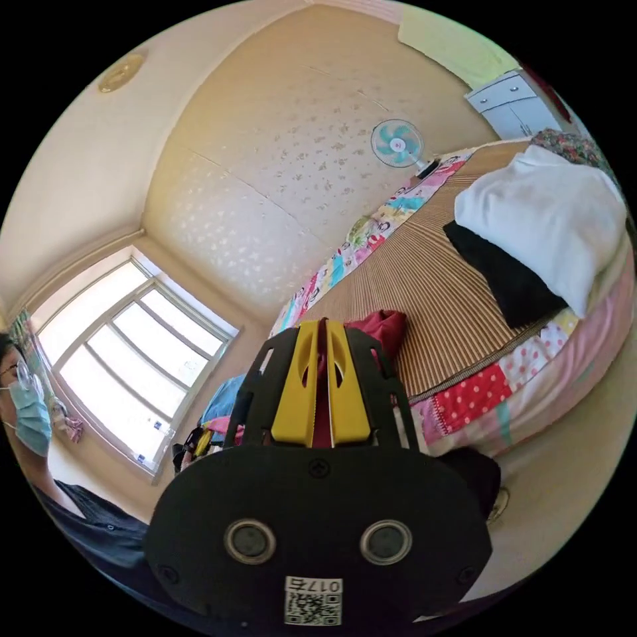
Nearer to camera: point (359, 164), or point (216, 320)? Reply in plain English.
point (359, 164)

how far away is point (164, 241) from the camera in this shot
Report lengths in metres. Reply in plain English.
I'd estimate 2.40 meters.

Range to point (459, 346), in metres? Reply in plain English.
The depth is 0.33 meters.

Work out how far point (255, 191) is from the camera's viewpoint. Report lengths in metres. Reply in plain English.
It's 1.87 meters away.

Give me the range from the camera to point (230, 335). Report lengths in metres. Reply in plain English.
Around 2.84 meters.

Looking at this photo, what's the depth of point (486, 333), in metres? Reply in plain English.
That's 0.29 meters.

